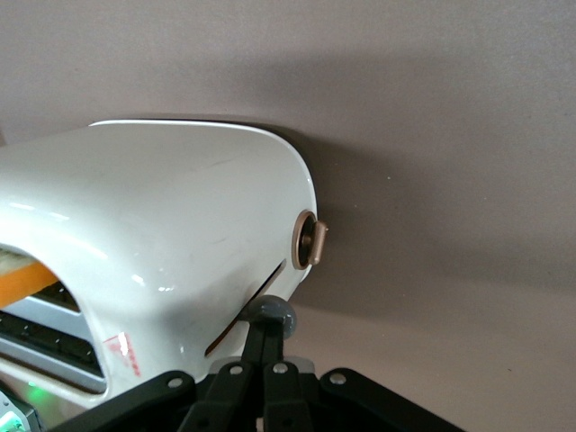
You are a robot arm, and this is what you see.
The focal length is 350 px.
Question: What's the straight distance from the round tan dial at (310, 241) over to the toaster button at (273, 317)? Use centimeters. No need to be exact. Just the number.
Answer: 8

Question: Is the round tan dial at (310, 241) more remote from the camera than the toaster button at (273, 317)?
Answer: Yes

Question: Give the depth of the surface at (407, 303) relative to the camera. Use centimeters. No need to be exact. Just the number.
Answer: 27

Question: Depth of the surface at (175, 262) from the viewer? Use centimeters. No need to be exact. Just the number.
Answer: 13

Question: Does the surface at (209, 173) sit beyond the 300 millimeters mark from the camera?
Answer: No

